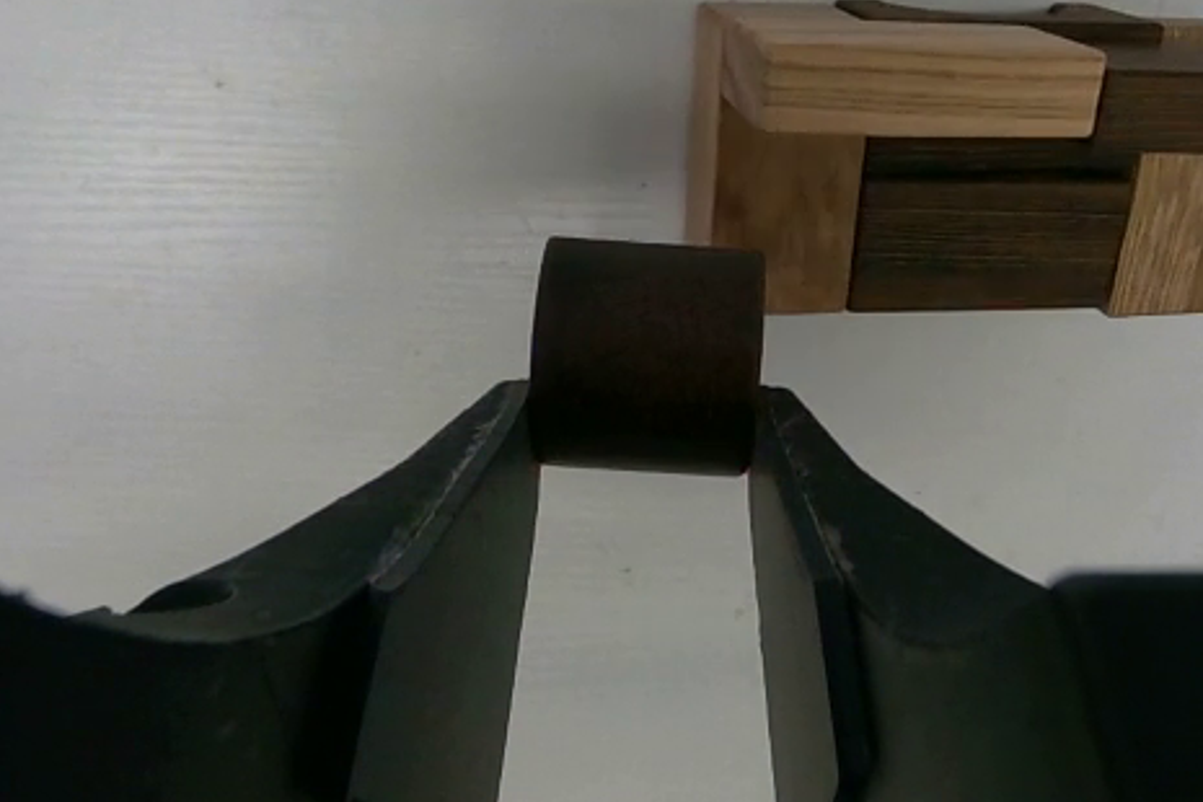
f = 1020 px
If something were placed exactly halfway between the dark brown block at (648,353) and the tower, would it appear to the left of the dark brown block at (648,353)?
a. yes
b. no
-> b.
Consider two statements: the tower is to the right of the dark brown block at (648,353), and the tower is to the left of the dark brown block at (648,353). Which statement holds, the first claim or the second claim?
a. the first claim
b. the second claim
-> a.
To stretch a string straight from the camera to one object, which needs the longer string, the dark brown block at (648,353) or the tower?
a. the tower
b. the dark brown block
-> a.
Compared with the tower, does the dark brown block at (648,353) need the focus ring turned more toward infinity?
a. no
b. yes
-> a.
